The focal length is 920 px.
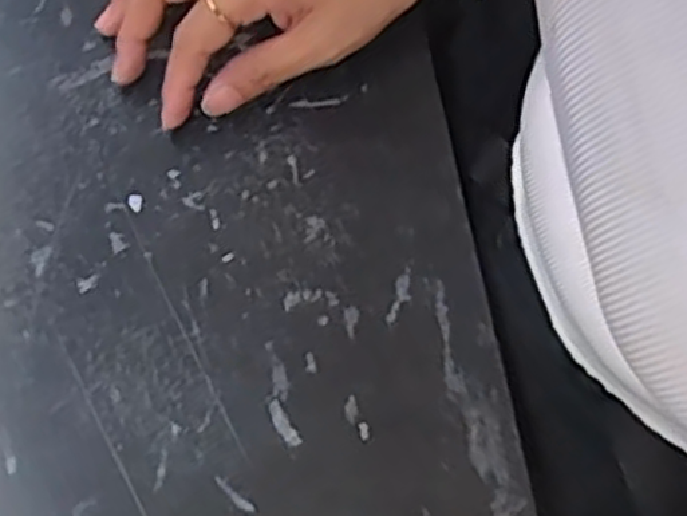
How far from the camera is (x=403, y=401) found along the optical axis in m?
0.399

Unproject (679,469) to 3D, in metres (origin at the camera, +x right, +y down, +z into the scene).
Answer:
(0.144, 0.091, 0.424)

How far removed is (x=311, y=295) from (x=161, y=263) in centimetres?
6.7

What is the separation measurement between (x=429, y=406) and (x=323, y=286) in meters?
0.068

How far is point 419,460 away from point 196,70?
0.618ft

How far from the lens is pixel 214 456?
0.383 m

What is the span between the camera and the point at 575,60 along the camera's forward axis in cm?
29.8

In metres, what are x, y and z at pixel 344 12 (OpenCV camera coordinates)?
(0.000, -0.102, 0.380)

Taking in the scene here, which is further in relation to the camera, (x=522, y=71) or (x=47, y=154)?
(x=522, y=71)

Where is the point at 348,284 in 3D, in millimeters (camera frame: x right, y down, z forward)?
(2, 11, 408)

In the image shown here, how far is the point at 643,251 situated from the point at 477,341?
146mm

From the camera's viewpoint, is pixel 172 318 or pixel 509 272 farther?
pixel 509 272

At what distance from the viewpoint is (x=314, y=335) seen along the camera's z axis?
0.400 metres

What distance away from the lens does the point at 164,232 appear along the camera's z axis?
40.1 cm

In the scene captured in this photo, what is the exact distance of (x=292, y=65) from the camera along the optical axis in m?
0.390

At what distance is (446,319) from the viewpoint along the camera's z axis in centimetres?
40.9

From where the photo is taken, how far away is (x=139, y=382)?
385 millimetres

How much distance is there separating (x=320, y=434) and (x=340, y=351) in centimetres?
3.6

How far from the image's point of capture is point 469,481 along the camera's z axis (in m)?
0.396

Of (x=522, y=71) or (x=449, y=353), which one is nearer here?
(x=449, y=353)

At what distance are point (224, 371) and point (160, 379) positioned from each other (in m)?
0.027
